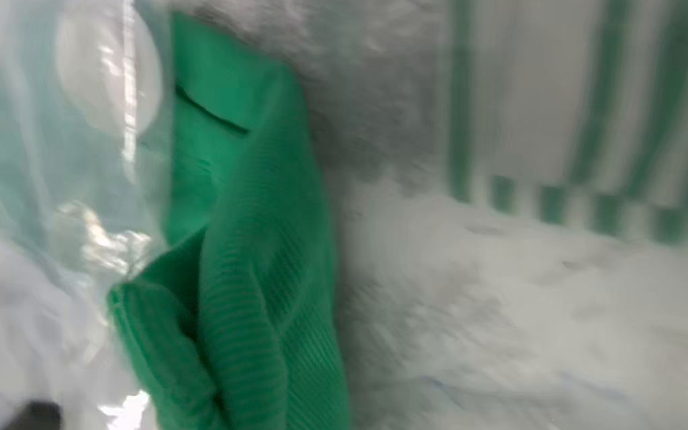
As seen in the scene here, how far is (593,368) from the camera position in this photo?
0.426ft

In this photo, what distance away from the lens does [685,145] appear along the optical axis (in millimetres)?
102

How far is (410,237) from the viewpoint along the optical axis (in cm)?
14.2

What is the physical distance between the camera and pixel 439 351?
14.9 cm

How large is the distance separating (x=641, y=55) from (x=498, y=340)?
7.3 cm

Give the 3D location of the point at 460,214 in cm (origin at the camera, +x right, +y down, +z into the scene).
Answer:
(2.9, -0.1, 13.2)

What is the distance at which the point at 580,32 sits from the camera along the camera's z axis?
0.103 m

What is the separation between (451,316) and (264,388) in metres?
0.071

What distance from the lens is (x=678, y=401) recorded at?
0.406 feet

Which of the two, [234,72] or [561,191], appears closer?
[561,191]

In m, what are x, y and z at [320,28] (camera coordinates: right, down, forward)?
(-0.008, -0.052, 0.134)

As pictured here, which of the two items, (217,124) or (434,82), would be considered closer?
(434,82)

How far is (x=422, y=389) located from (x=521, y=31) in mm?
101

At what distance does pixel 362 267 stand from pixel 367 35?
6.7 centimetres

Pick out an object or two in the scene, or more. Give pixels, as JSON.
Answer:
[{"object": "green shirt", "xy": [248, 255]}]

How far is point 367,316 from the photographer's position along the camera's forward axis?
15.9 centimetres

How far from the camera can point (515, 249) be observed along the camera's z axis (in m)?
0.129
